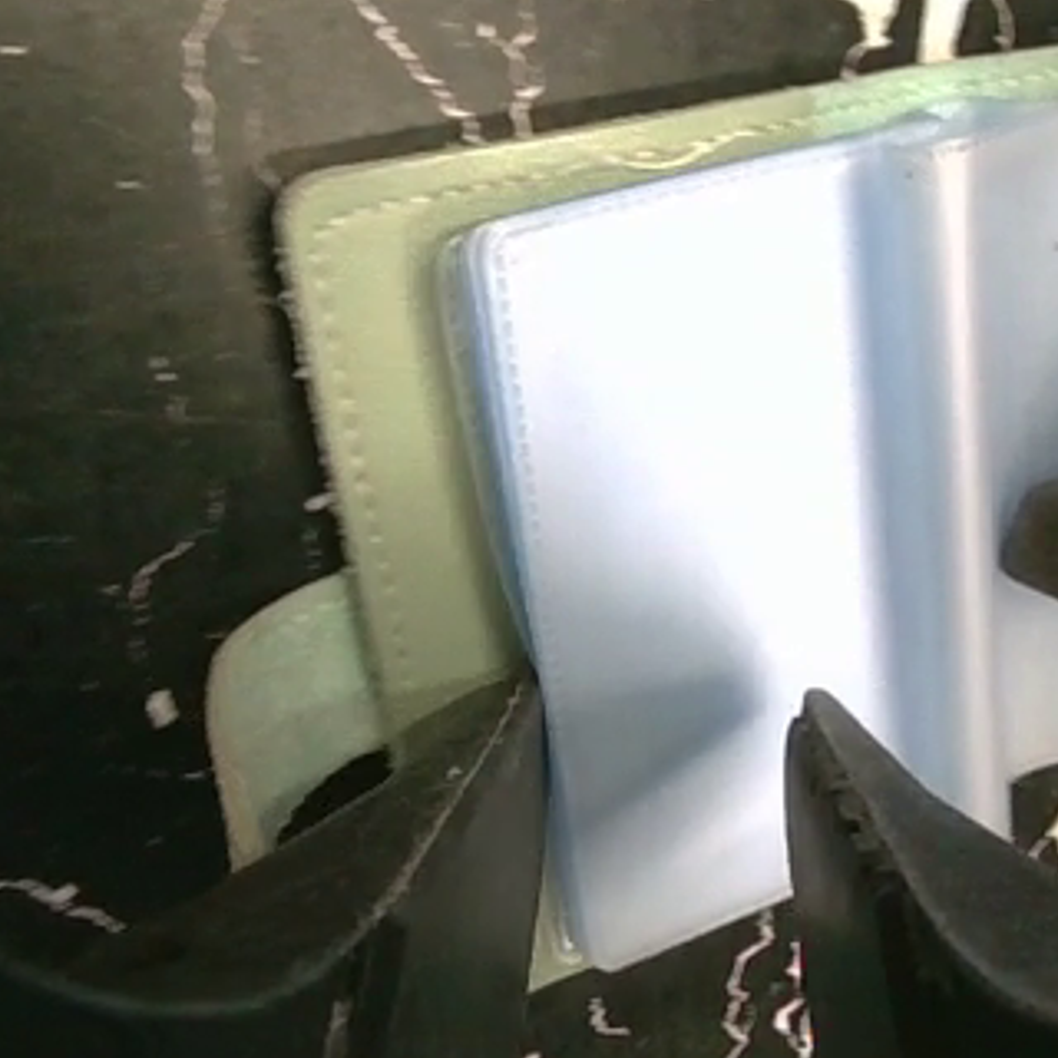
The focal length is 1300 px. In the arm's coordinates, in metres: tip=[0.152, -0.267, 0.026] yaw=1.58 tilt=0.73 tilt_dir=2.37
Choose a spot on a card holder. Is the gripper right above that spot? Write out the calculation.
Card holder: at (778, 381)
Spot straight below the gripper: (648, 708)
Offset right in the picture ~ 0.016 m
Offset up in the picture ~ 0.037 m
Picture right, in the arm's axes = (cos(yaw), sin(yaw)) = (cos(1.58), sin(1.58)) = (-0.009, 1.000)
Picture up, in the arm's axes = (-sin(yaw), cos(yaw)) = (-1.000, -0.009)
Move = offset right * picture right + offset up * picture up = 0.016 * (-0.009, 1.000) + 0.037 * (-1.000, -0.009) = (-0.037, 0.016) m
Goal = tip + move = (0.152, -0.267) + (-0.037, 0.016) = (0.115, -0.251) m
Length of the move = sqrt((-0.037)**2 + 0.016**2) = 0.040 m
Lined up (within 0.02 m)? 0.040 >= 0.02, so no
